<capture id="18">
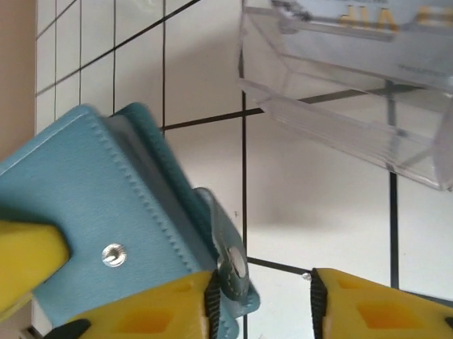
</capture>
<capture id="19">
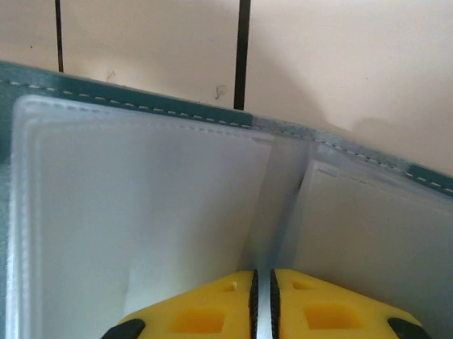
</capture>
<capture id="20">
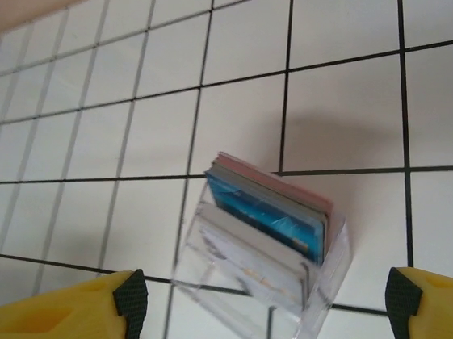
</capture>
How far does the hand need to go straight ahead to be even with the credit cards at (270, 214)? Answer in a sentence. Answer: Along the gripper's pointing direction, the credit cards at (270, 214) lie ahead of the fingertips by 9.1 cm.
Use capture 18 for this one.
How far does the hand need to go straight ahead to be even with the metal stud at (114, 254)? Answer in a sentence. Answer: Measured along the approach axis, the fingertips are short of the metal stud at (114, 254) by 2.6 cm.
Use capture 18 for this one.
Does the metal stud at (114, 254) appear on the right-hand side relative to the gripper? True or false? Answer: False.
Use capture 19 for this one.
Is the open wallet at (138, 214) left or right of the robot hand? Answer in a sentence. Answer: Aligning the TCP with the open wallet at (138, 214) requires a shift to the left.
